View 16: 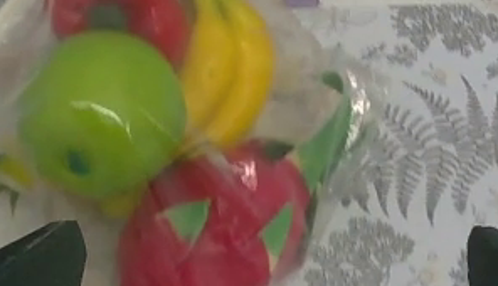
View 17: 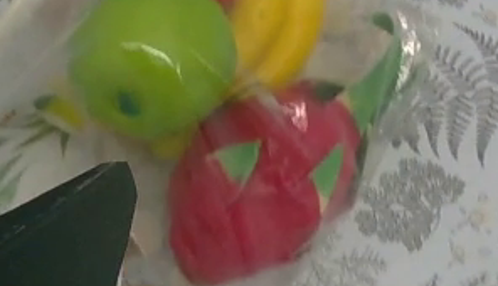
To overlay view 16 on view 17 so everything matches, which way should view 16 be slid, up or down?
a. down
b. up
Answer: b
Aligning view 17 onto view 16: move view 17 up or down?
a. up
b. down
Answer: b
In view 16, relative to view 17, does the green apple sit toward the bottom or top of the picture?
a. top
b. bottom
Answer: b
